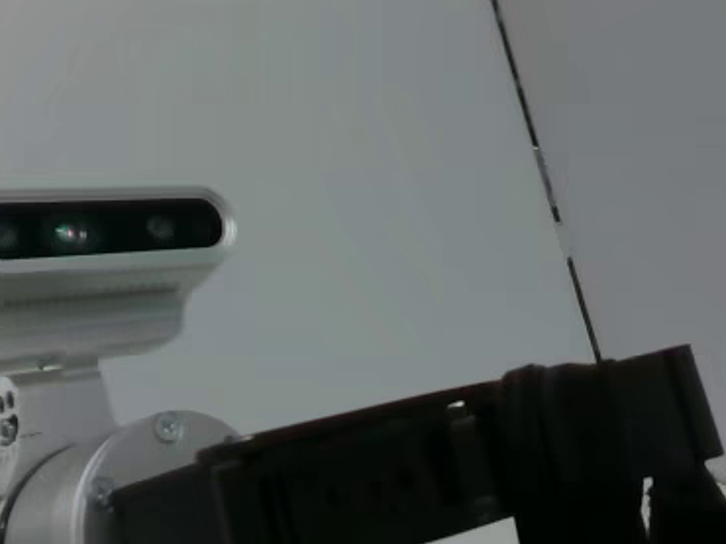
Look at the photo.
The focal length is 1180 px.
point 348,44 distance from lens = 78.6 centimetres
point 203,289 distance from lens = 77.4 centimetres
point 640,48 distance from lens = 66.5 centimetres
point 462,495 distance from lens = 18.1 centimetres
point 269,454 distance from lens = 17.6 centimetres
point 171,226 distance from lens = 29.7 centimetres
